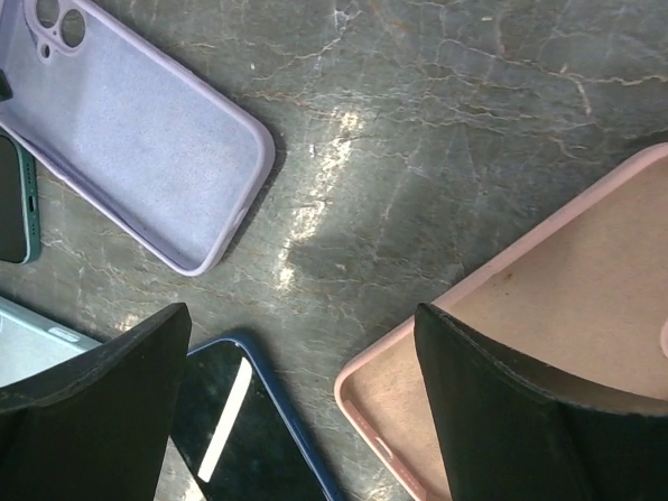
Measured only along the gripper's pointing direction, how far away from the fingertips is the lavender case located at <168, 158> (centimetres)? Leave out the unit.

8.0

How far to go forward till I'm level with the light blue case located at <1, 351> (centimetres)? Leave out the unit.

4.7

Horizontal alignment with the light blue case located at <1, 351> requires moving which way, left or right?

left

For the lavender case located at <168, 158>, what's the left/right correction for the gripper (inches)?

2.4 left

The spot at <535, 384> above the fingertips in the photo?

no

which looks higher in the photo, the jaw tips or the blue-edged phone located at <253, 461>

the jaw tips

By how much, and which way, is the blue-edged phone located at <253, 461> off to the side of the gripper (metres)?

0.023 left

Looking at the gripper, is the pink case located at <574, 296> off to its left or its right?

right

